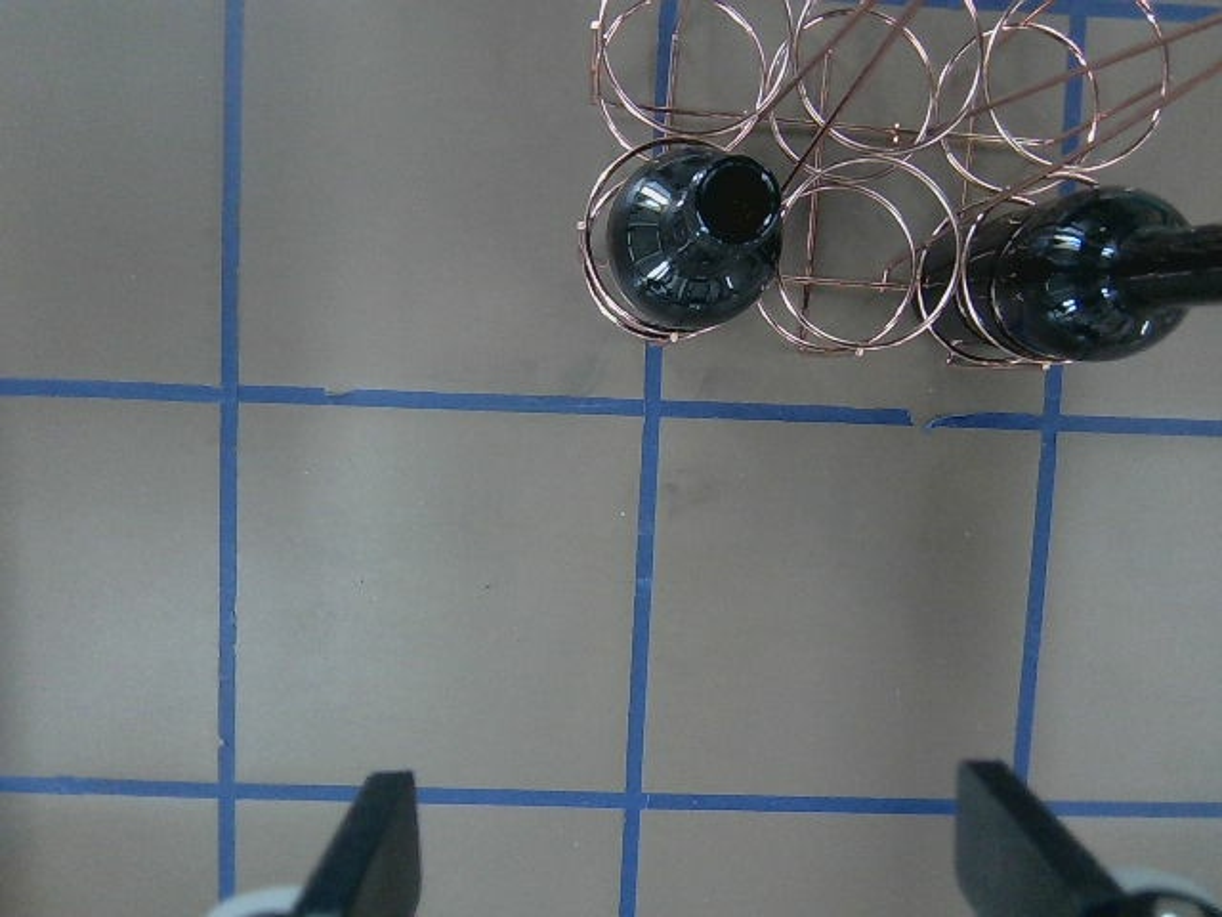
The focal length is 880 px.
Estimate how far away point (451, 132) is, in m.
0.499
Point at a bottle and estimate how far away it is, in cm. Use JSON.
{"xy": [694, 224], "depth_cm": 26.5}
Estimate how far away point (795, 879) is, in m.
0.545
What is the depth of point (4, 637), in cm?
51.8
